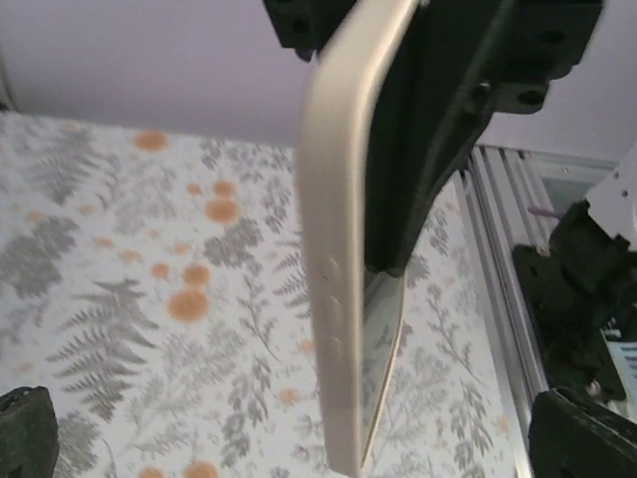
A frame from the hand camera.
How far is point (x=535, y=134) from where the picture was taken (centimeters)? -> It's 77.9cm away.
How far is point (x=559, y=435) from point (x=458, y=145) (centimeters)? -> Roughly 10.2cm.
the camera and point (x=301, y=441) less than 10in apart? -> no
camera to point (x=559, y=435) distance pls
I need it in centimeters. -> It's about 8.8cm away.
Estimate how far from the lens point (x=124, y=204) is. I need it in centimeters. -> Estimated at 60.5cm.
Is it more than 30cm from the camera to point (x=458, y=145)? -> no
